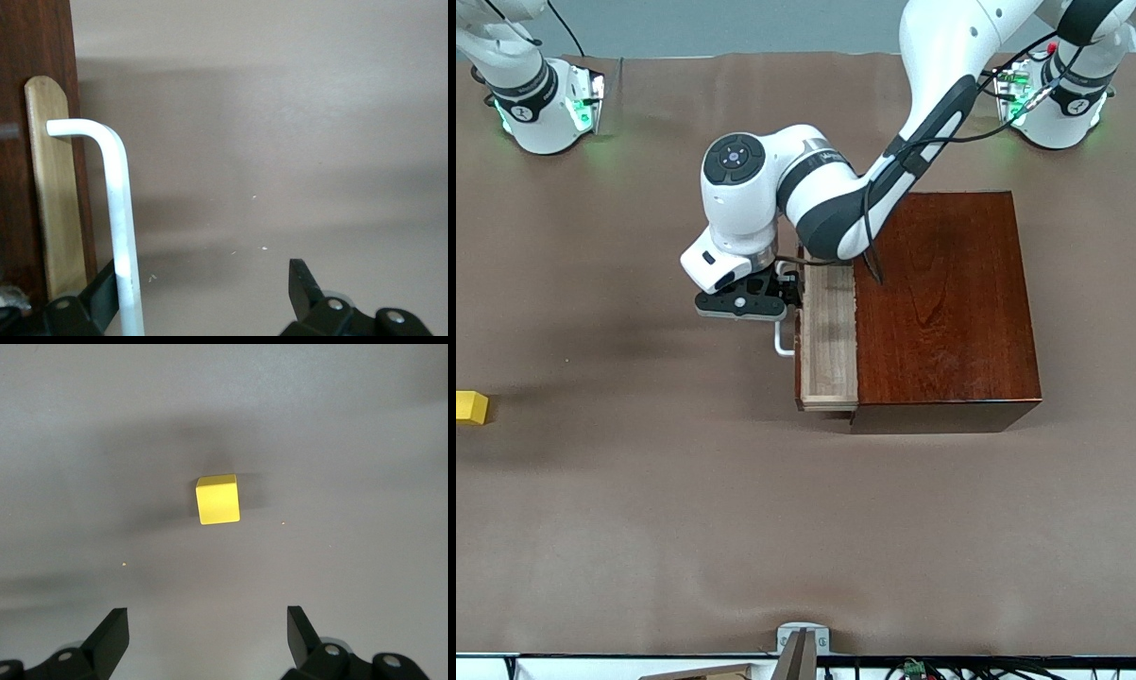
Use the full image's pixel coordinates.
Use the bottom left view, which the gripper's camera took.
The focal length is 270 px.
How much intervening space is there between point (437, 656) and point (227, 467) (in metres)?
0.518

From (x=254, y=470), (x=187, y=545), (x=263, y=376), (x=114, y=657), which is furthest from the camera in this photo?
(x=187, y=545)

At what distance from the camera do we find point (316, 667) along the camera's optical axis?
0.094 metres

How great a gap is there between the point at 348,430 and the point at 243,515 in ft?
0.576

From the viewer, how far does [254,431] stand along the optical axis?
13.55 inches

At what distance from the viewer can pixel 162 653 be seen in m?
0.486

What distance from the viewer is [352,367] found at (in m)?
0.317

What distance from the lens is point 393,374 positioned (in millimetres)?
319

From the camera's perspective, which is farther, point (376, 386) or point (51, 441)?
point (51, 441)

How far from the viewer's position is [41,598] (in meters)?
0.440

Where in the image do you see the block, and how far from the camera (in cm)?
[218,500], 32.7 cm

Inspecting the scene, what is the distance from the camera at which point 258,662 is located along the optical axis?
495mm

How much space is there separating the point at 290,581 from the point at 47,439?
39.9 centimetres

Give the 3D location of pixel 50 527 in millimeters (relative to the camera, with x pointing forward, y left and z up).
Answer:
(393, 256, -21)

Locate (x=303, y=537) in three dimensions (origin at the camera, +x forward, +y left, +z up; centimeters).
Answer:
(40.0, -11.6, -3.6)

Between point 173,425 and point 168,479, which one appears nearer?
point 173,425

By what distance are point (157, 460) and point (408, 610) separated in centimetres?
47.0

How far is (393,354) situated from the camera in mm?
312
